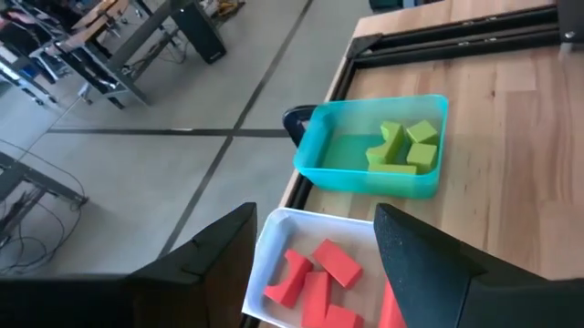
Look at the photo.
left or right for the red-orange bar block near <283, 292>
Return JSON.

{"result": "left"}

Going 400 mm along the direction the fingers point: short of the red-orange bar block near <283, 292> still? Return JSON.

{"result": false}

